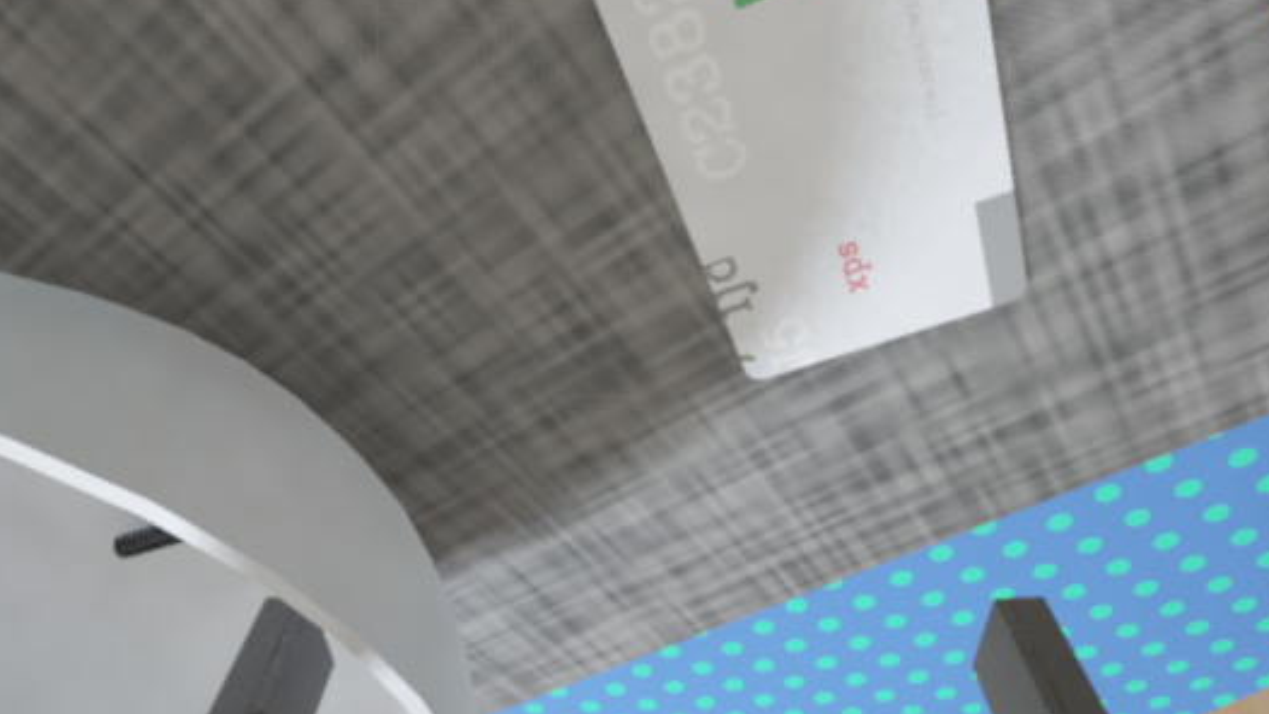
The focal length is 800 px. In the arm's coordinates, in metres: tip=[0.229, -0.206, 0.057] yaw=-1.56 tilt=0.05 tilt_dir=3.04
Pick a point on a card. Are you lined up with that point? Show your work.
Card: at (823, 80)
Going straight down, the gripper lands at: (646, 434)
Offset right in the image ≈ 0.029 m
Offset up in the image ≈ 0.074 m
Image right, in the arm's axes = (cos(yaw), sin(yaw)) = (cos(-1.56), sin(-1.56)) = (0.011, -1.000)
Image up, in the arm's axes = (-sin(yaw), cos(yaw)) = (1.000, 0.011)
Move = offset right × image right + offset up × image up = 0.029 × (0.011, -1.000) + 0.074 × (1.000, 0.011) = (0.074, -0.028) m
New position = tip + move = (0.229, -0.206) + (0.074, -0.028) = (0.303, -0.234) m
Distance to move = √(0.074² + (-0.028)²) = 0.079 m
Lined up (within 0.02 m)? 0.079 ≥ 0.02, so no
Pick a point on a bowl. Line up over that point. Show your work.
Bowl: at (153, 638)
Going straight down, the gripper lands at: (646, 434)
Offset right in the image ≈ -0.131 m
Offset up in the image ≈ -0.062 m
Image right, in the arm's axes = (cos(yaw), sin(yaw)) = (cos(-1.56), sin(-1.56)) = (0.011, -1.000)
Image up, in the arm's axes = (-sin(yaw), cos(yaw)) = (1.000, 0.011)
Move = offset right × image right + offset up × image up = -0.131 × (0.011, -1.000) + (-0.062) × (1.000, 0.011) = (-0.063, 0.130) m
New position = tip + move = (0.229, -0.206) + (-0.063, 0.130) = (0.166, -0.076) m
Distance to move = √((-0.063)² + 0.130²) = 0.144 m
Lined up before the move (within 0.02 m)? 0.144 ≥ 0.02, so no
